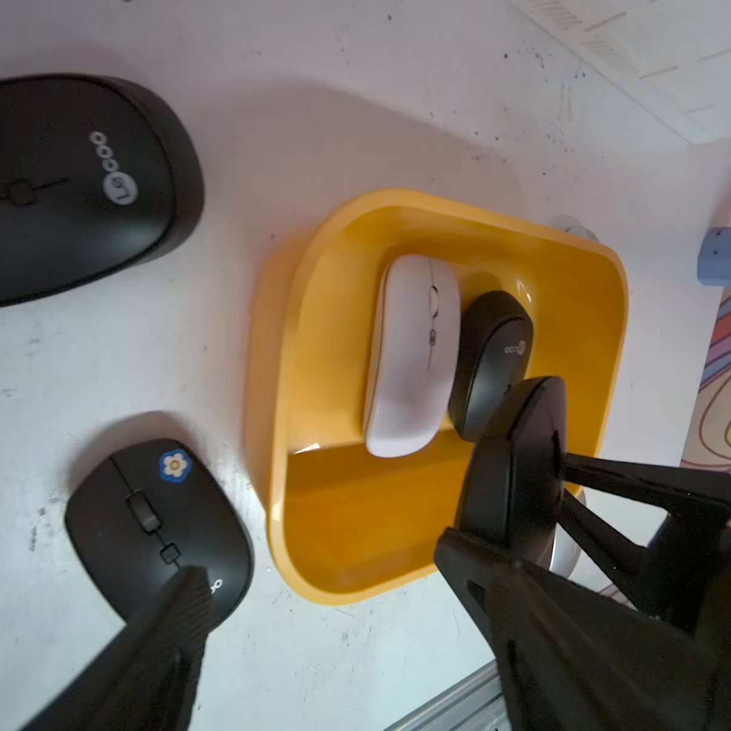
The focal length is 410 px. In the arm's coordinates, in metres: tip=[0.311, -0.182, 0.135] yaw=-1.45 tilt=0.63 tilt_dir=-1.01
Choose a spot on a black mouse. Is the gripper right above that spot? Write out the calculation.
Black mouse: at (151, 519)
Going straight down, the gripper lands at: (204, 424)
Gap right in the image ≈ -0.029 m
Gap up in the image ≈ -0.025 m
Image right, in the arm's axes = (cos(yaw), sin(yaw)) = (cos(-1.45), sin(-1.45)) = (0.121, -0.993)
Image up, in the arm's axes = (-sin(yaw), cos(yaw)) = (0.993, 0.121)
Move = gap right * image right + gap up * image up = -0.029 * (0.121, -0.993) + (-0.025) * (0.993, 0.121) = (-0.028, 0.026) m
Target = tip + move = (0.311, -0.182) + (-0.028, 0.026) = (0.283, -0.156) m
Length of the move = sqrt((-0.028)^2 + 0.026^2) = 0.038 m
Lined up (within 0.02 m)? 0.038 >= 0.02, so no
